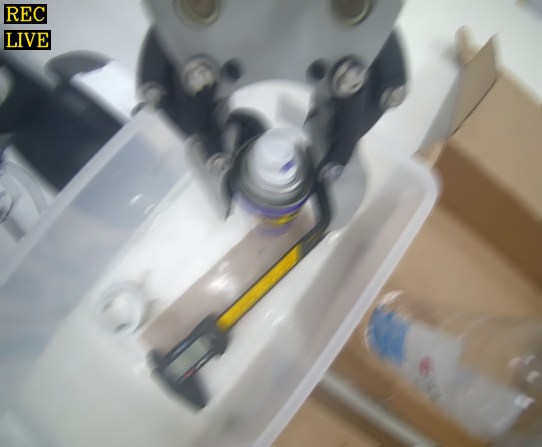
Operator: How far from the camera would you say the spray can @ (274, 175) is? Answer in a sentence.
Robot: It's 9.6 cm away.
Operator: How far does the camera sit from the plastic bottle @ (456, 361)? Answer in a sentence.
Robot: I'd say 10.1 cm.
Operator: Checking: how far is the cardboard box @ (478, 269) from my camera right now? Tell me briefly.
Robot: About 22.1 cm.
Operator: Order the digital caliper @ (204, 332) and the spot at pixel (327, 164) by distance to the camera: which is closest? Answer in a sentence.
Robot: The closer one is the spot at pixel (327, 164).
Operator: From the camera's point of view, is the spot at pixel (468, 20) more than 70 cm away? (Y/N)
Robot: N.
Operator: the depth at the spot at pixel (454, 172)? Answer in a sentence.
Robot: I'd estimate 19.4 cm.
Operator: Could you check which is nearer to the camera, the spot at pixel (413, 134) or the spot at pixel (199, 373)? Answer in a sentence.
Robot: The spot at pixel (199, 373) sits closer.
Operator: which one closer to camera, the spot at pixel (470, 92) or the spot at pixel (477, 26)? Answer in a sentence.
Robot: It's the spot at pixel (470, 92).
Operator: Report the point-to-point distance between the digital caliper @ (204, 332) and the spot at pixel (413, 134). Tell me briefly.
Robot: Looks like 32.6 cm.
